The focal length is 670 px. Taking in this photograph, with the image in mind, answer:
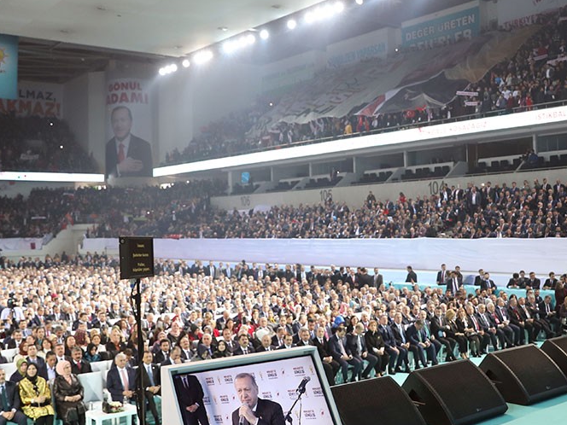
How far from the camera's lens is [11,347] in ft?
39.9

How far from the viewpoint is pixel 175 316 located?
13.6 metres

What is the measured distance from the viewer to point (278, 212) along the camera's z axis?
34106mm

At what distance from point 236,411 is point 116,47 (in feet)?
94.3

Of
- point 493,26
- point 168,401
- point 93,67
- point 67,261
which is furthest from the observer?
point 93,67

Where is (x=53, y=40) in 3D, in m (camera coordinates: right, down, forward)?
(-9.97, -7.55, 30.86)

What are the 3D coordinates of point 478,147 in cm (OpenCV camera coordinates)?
(855, -287, 2855)

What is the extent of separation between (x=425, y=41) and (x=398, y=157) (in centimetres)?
639

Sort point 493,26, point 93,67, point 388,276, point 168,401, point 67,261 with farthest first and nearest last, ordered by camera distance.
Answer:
point 93,67, point 67,261, point 493,26, point 388,276, point 168,401

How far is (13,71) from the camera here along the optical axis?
27.8 m

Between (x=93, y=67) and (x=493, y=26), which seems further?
(x=93, y=67)

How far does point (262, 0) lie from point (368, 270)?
10266mm

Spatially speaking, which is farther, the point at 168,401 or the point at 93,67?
the point at 93,67

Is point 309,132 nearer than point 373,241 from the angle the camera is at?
No

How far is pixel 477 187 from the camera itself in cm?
2471

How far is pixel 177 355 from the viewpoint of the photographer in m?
9.08

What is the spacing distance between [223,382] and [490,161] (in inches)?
992

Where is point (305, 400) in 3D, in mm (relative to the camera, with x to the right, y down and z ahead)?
(155, 1288, 4588)

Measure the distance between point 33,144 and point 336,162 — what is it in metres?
21.4

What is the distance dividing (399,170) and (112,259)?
14998mm

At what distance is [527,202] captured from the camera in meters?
21.7

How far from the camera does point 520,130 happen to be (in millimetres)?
25113

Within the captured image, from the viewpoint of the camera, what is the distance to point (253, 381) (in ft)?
14.7
